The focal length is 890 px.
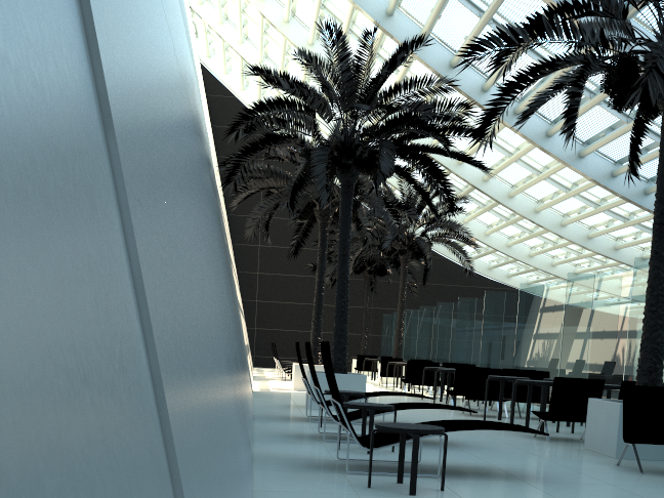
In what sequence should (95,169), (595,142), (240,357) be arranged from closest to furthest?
(95,169) < (240,357) < (595,142)

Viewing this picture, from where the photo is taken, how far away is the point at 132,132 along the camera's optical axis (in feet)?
7.49

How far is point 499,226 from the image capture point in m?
33.2

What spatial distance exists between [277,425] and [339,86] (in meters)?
6.23

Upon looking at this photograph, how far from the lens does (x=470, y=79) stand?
23068mm

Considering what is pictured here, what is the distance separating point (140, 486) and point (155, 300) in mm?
681

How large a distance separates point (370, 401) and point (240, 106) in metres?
24.9

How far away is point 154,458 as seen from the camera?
5.35ft

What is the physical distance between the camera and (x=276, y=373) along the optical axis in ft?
106

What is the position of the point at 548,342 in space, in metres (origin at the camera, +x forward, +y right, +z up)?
(18.26, 4.41, -1.88)

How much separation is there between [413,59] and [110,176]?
2317 centimetres

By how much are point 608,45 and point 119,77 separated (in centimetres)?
922

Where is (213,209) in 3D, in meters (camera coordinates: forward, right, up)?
(11.37, -1.46, 0.46)

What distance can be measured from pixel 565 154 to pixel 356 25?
22.8 feet

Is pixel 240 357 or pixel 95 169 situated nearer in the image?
pixel 95 169

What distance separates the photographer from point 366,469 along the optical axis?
7999mm

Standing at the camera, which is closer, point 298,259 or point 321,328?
point 321,328

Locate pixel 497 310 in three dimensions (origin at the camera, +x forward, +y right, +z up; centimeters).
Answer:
(2176, 398, -148)

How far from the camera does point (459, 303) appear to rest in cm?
2457

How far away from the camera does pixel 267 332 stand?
133 ft

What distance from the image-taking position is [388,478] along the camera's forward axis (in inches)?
297

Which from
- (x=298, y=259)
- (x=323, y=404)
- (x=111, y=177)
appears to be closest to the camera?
(x=111, y=177)

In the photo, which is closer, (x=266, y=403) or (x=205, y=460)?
(x=205, y=460)
